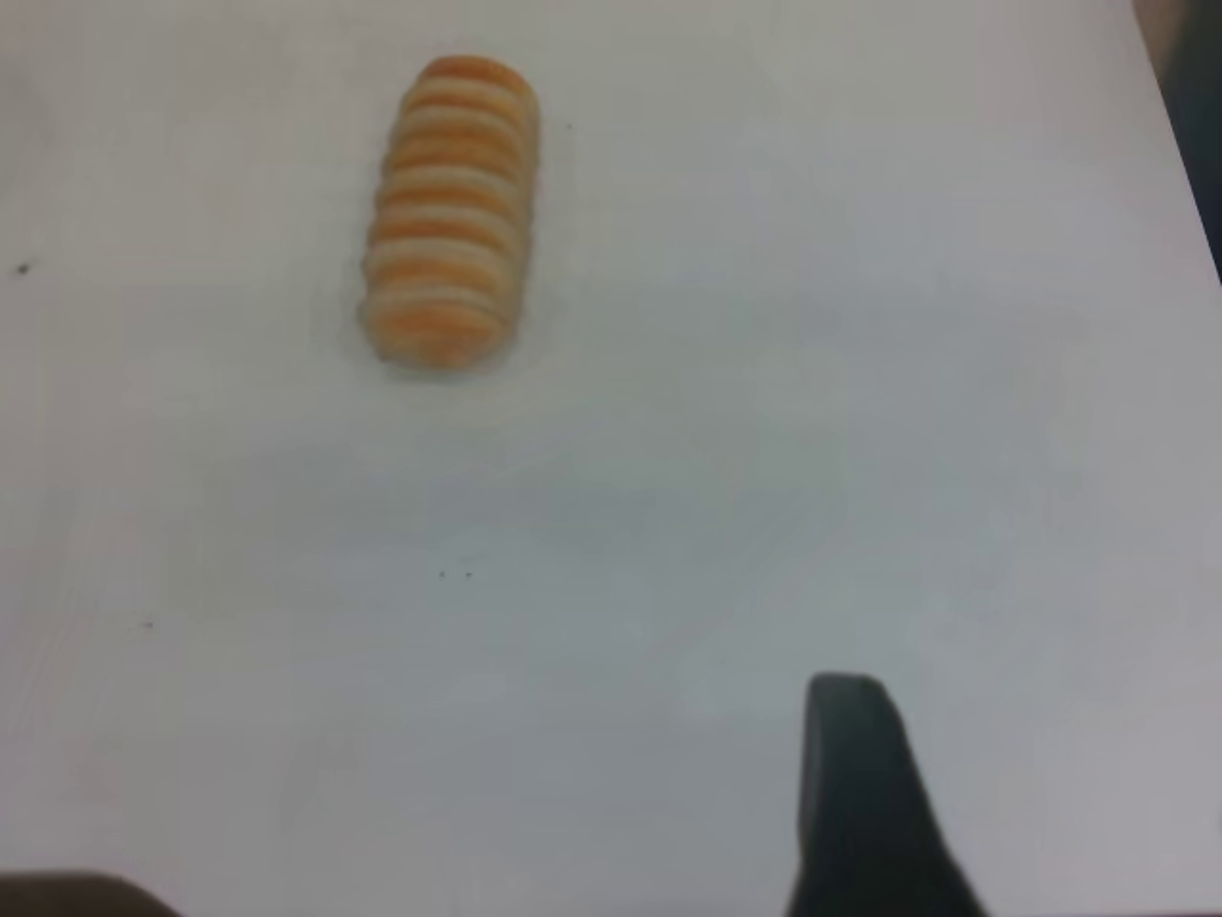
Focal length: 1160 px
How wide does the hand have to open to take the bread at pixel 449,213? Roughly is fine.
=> 6 centimeters
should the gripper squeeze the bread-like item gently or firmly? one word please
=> gently
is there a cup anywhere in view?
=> no, there's no cup
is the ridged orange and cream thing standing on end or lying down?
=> lying down
